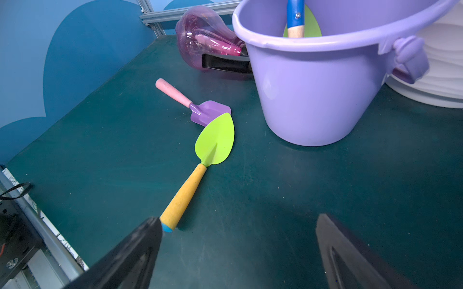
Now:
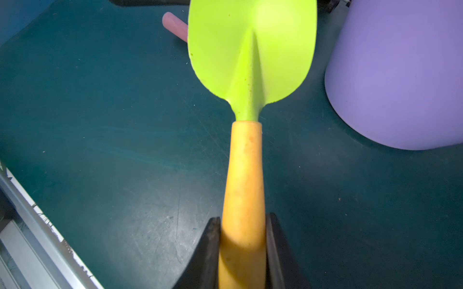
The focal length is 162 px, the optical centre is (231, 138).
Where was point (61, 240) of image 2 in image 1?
[75, 257]
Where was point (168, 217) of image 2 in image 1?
hidden
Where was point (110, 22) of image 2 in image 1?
[125, 101]
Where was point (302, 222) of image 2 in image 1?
[255, 209]
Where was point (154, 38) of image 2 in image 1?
[154, 106]
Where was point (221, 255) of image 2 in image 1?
moved
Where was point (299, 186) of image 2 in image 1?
[252, 184]
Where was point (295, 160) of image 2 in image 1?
[249, 167]
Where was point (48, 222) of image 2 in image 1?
[67, 245]
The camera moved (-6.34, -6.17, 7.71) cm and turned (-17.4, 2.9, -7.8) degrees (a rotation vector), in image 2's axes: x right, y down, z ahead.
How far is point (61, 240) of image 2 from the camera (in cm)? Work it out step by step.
Same point in image 1: (75, 257)
Lens distortion: small, but non-square pixels can throw off triangulation
Depth ≈ 19.9 cm
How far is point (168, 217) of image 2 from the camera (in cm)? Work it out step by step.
Same point in image 1: hidden, so can't triangulate
Depth ≈ 19.4 cm
